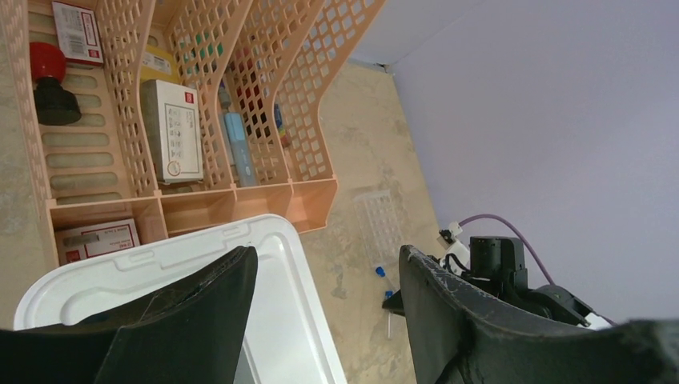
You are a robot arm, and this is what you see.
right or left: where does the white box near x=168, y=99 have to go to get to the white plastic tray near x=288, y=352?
Right.
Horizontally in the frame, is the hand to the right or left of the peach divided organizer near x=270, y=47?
Right.
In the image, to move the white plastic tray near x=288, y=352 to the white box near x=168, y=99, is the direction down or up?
Up.
